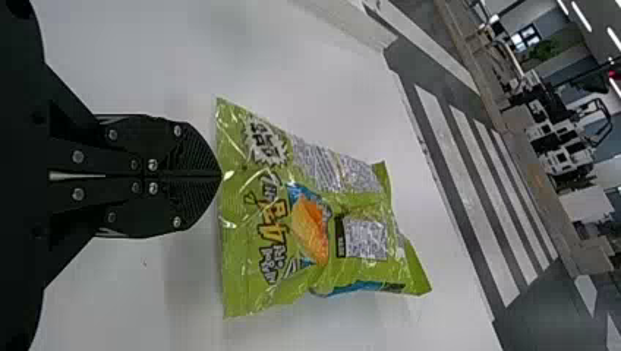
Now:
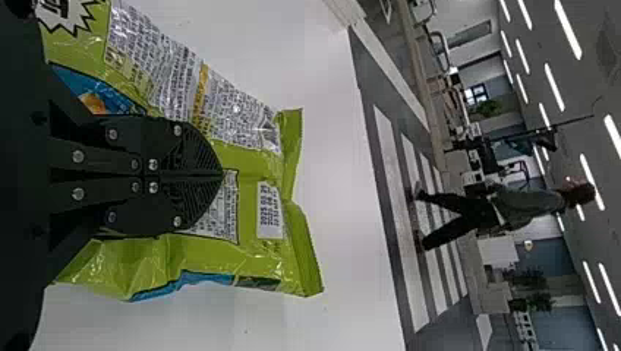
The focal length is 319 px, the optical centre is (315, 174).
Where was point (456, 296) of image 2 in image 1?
[545, 261]
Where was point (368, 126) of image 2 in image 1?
[413, 106]
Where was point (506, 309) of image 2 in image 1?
[609, 266]
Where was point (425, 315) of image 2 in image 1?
[514, 288]
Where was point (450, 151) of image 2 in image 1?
[507, 109]
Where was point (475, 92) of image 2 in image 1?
[524, 36]
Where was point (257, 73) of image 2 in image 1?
[323, 143]
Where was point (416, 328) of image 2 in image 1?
[506, 303]
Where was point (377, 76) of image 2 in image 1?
[412, 53]
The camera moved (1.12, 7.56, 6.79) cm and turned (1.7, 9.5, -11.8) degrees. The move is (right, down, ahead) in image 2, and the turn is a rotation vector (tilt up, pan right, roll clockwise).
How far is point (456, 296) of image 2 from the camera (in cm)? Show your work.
Same point in image 1: (545, 261)
Lens distortion: small
With the camera's turn undone = (545, 261) rotated by (-1.7, -9.5, 11.8) degrees = (454, 299)
Shift in y = 299 - 296 = 3 px, too small to triangulate
Depth ≈ 462.9 cm
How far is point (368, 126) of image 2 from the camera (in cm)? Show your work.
Same point in image 1: (413, 106)
Lens distortion: small
With the camera's turn undone = (413, 106) rotated by (-1.7, -9.5, 11.8) degrees = (368, 133)
Shift in y = 133 - 126 = 7 px, too small to triangulate
Depth ≈ 308.2 cm
